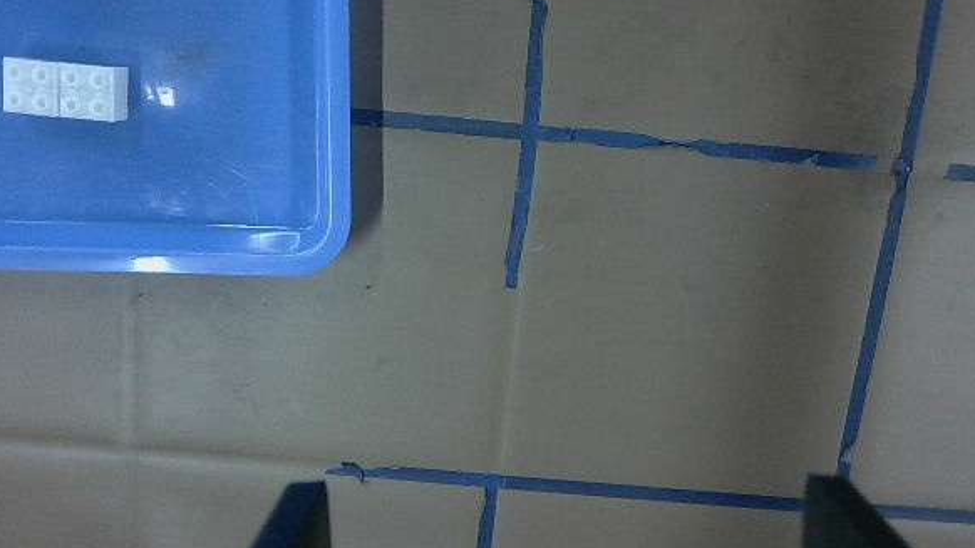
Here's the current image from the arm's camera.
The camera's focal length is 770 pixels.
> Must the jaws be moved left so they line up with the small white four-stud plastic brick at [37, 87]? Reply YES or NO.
YES
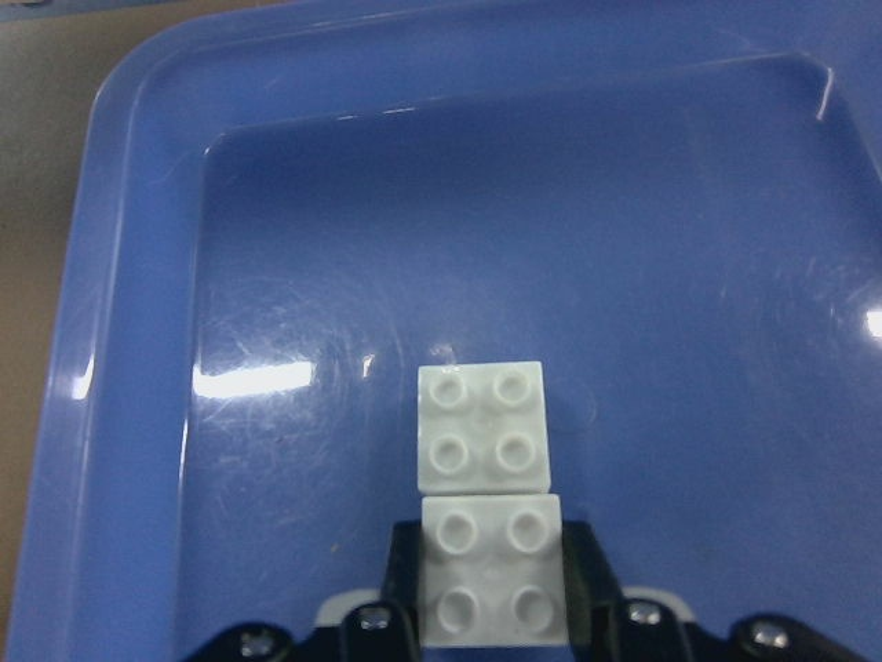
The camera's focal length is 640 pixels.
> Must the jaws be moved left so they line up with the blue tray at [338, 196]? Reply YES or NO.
YES
